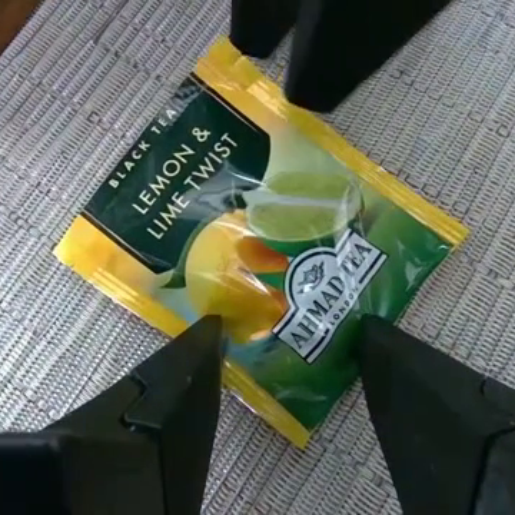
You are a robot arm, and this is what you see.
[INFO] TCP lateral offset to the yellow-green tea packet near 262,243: 0.9 centimeters left
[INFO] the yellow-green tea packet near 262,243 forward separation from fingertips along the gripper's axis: 0.7 centimeters
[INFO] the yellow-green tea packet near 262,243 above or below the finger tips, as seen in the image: above
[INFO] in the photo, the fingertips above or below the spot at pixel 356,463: above
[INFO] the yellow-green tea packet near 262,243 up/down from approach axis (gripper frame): 2.2 centimeters up
